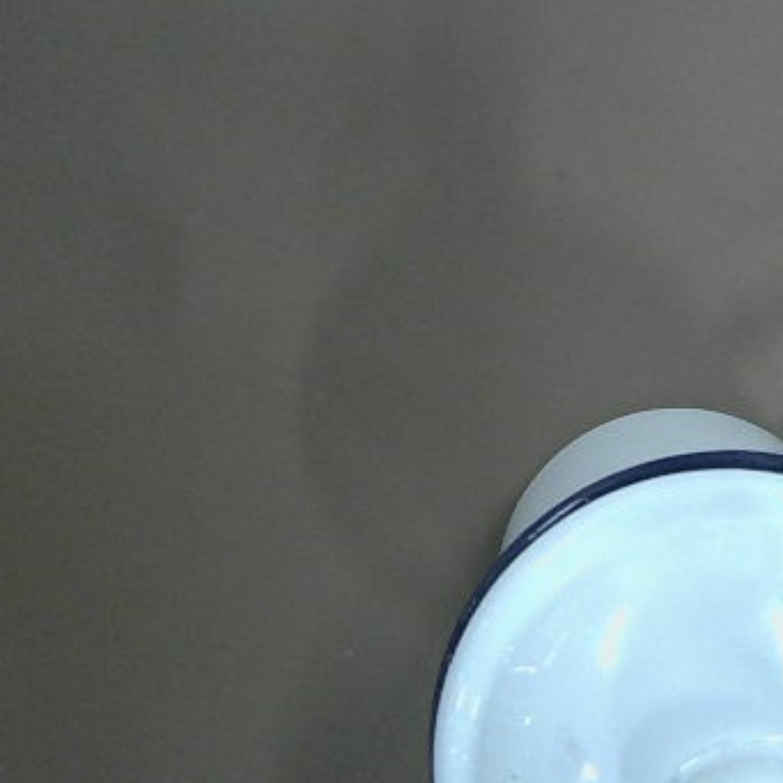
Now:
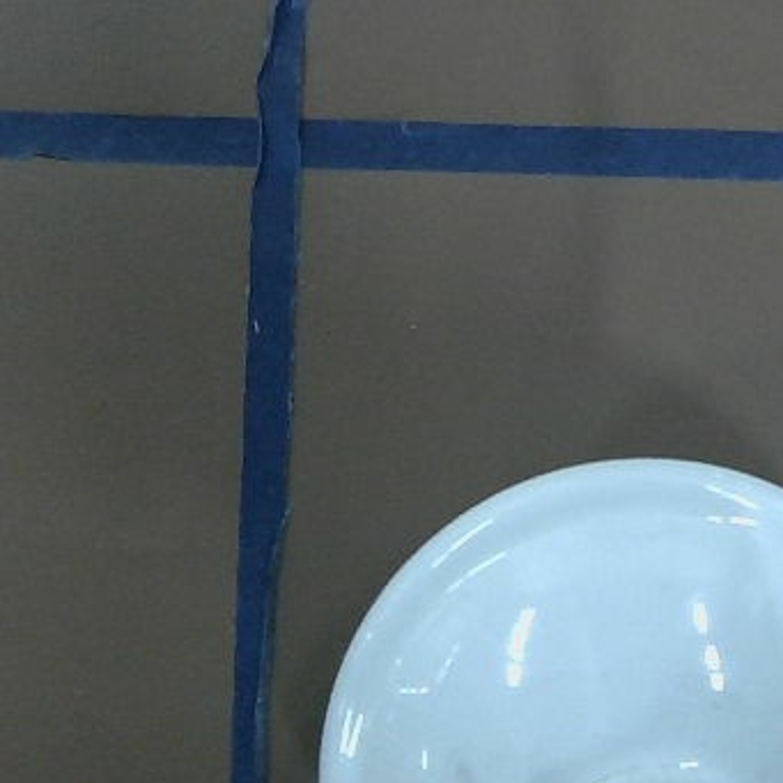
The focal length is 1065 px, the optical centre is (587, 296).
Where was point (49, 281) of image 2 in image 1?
out of view
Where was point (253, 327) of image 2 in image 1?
out of view
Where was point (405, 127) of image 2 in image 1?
out of view
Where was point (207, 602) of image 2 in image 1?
out of view
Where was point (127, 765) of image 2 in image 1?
out of view
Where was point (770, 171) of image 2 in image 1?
out of view
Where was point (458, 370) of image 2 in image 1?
out of view
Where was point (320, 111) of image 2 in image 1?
out of view
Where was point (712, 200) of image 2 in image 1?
out of view
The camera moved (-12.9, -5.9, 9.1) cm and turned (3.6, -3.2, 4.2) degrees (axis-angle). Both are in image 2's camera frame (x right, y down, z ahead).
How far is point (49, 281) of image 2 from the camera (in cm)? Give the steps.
In image 1: out of view, so can't triangulate
Depth by eye: about 21.2 cm
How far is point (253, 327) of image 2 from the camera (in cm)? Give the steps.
In image 1: out of view, so can't triangulate
Depth by eye: about 21.1 cm
